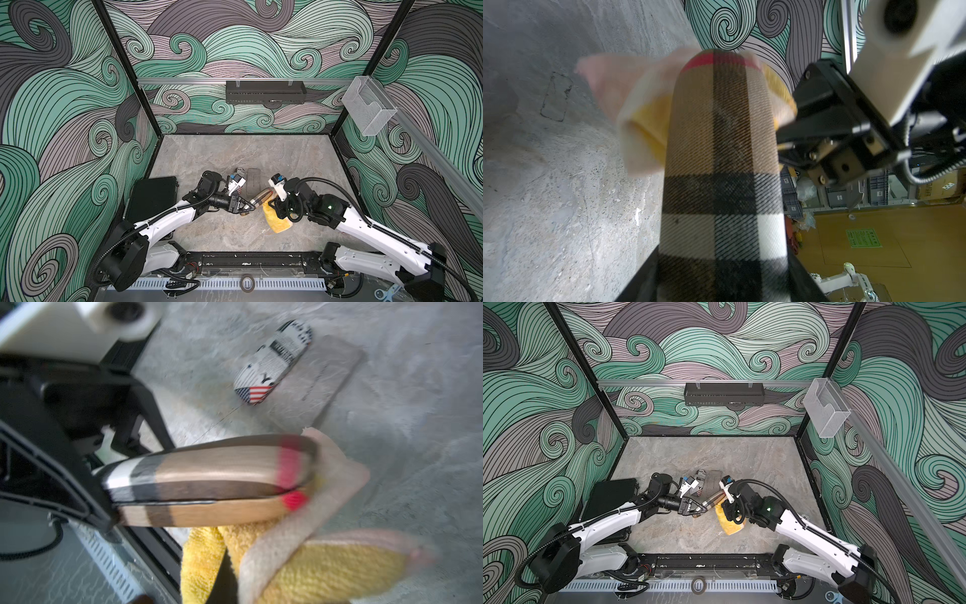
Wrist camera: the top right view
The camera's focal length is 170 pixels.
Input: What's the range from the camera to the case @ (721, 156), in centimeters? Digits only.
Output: 8.5
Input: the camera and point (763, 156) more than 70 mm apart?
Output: yes
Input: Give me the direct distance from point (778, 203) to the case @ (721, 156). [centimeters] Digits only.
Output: 3.6
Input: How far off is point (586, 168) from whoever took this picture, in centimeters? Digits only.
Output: 19.6
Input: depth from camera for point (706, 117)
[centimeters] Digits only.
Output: 8.8
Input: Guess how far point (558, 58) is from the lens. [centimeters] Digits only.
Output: 19.6
